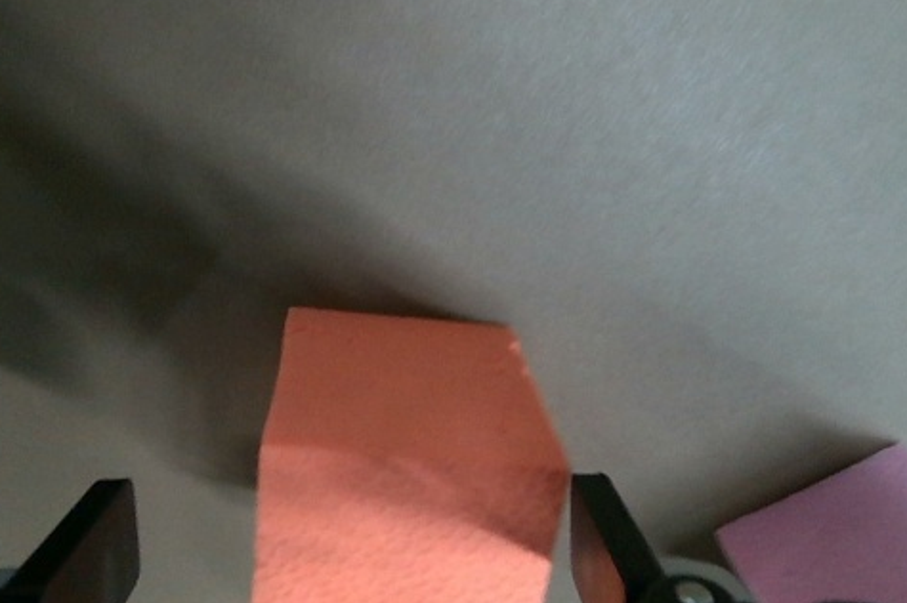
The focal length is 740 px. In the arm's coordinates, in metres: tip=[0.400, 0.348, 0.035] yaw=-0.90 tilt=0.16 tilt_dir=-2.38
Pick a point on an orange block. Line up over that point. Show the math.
Orange block: at (413, 470)
Going straight down, the gripper lands at: (354, 485)
Offset right in the picture ≈ 0.012 m
Offset up in the picture ≈ 0.020 m
Picture right, in the arm's axes = (cos(yaw), sin(yaw)) = (cos(-0.90), sin(-0.90)) = (0.622, -0.783)
Picture up, in the arm's axes = (-sin(yaw), cos(yaw)) = (0.783, 0.622)
Move = offset right × picture right + offset up × picture up = 0.012 × (0.622, -0.783) + 0.020 × (0.783, 0.622) = (0.023, 0.003) m
Goal = tip + move = (0.400, 0.348) + (0.023, 0.003) = (0.423, 0.351) m
Distance to move = √(0.023² + 0.003²) = 0.023 m
Lined up already (within 0.02 m)? 0.023 ≥ 0.02, so no
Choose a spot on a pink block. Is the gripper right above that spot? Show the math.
Pink block: at (881, 533)
Going straight down, the gripper lands at: (354, 485)
Offset right in the picture ≈ 0.136 m
Offset up in the picture ≈ -0.031 m
Picture right, in the arm's axes = (cos(yaw), sin(yaw)) = (cos(-0.90), sin(-0.90)) = (0.622, -0.783)
Picture up, in the arm's axes = (-sin(yaw), cos(yaw)) = (0.783, 0.622)
Move = offset right × picture right + offset up × picture up = 0.136 × (0.622, -0.783) + (-0.031) × (0.783, 0.622) = (0.060, -0.126) m
Goal = tip + move = (0.400, 0.348) + (0.060, -0.126) = (0.460, 0.222) m
Distance to move = √(0.060² + (-0.126)²) = 0.140 m
Lined up (within 0.02 m)? 0.140 ≥ 0.02, so no
